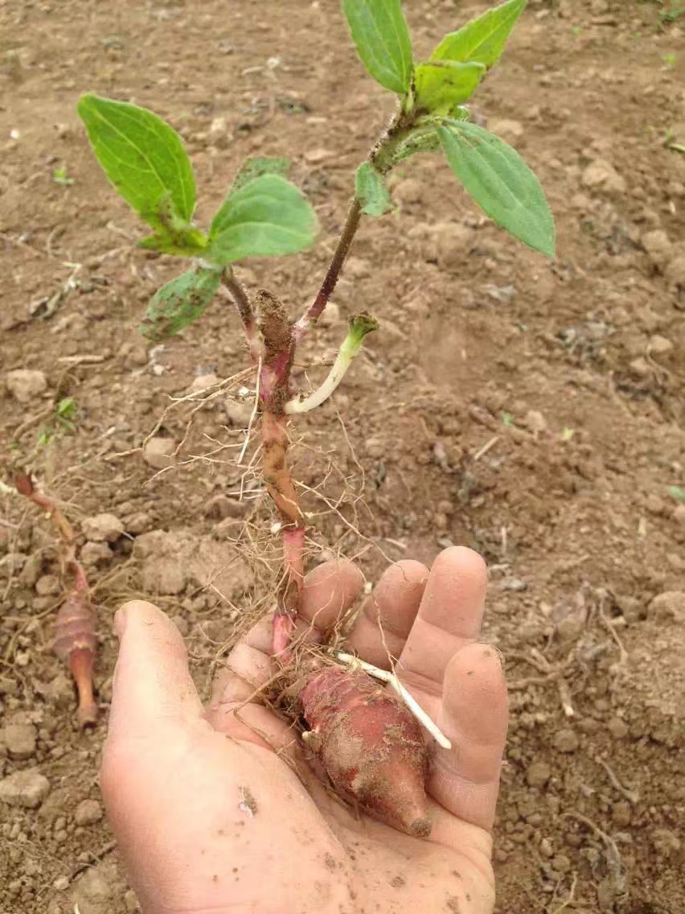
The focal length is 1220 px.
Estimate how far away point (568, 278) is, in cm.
64.7
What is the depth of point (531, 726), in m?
0.495
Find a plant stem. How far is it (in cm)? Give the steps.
Position in the image: (280, 463)
Edge pixels: (268, 293), (288, 660)
Span in pixels = sqrt((288 - 268)**2 + (660 - 293)**2) = 368 px
Physical span ~ 12.9 cm
Depth = focal length * physical span / span in pixels = 1220 * 12.9 / 368 = 42.8 cm
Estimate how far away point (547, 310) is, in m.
0.630
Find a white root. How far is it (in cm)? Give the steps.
Position in the image: (400, 693)
Edge pixels: (336, 652), (451, 744)
Span in pixels = sqrt((451 - 336)**2 + (744 - 652)**2) = 147 px
Physical span ~ 5.3 cm
Depth = focal length * physical span / span in pixels = 1220 * 5.3 / 147 = 44.0 cm
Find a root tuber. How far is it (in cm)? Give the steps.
Position in the image: (369, 747)
Edge pixels: (320, 670), (425, 837)
Span in pixels = sqrt((425 - 320)**2 + (837 - 670)**2) = 197 px
Physical span ~ 6.8 cm
Depth = focal length * physical span / span in pixels = 1220 * 6.8 / 197 = 42.1 cm
